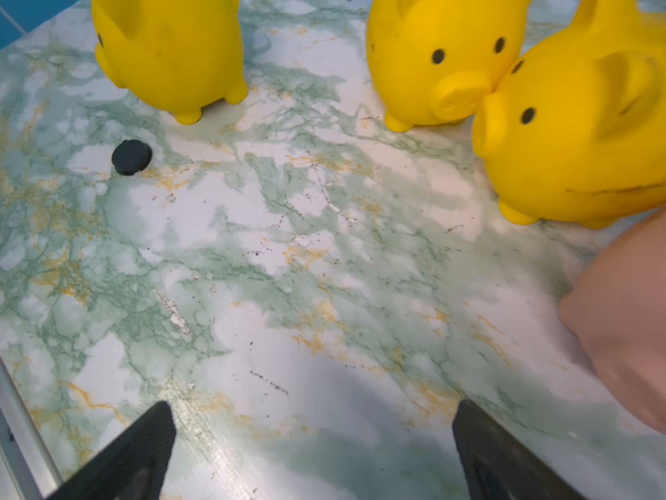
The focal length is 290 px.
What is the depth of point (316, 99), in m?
0.278
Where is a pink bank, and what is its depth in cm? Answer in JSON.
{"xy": [646, 322], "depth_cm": 11.7}
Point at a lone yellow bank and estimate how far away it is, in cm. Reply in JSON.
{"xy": [167, 50], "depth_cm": 21.7}
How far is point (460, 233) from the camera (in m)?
0.211
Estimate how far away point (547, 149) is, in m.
0.149
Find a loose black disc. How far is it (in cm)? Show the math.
Pixel: (130, 156)
Edge pixels: (117, 171), (145, 143)
Size in the image = √((145 - 117)² + (171 - 143)²) = 40 px
Physical size ≈ 3.5 cm
Depth = focal length × physical size / size in the image = 290 × 3.5 / 40 = 25.4 cm
